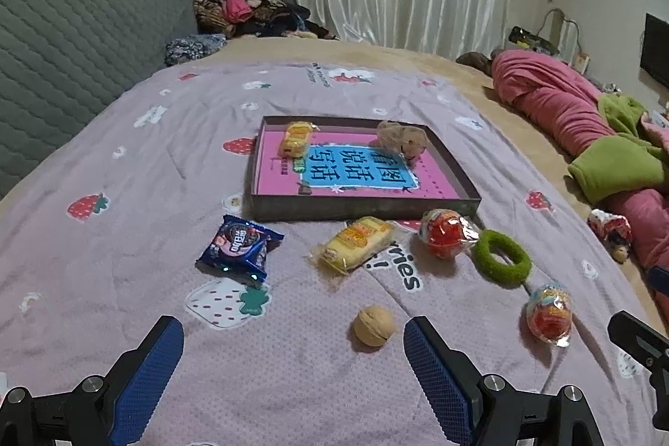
If you crop this photo a little at a time from the top edge, which of the yellow cake wrapper or the tan walnut gets cut off first?
Answer: the yellow cake wrapper
Moving a pointer rightward across the image, is the tan walnut reached after the navy biscuit packet at x=238, y=249?
Answer: yes
Which sits closer to the frame's left border: the tan walnut or the navy biscuit packet at x=238, y=249?
Answer: the navy biscuit packet
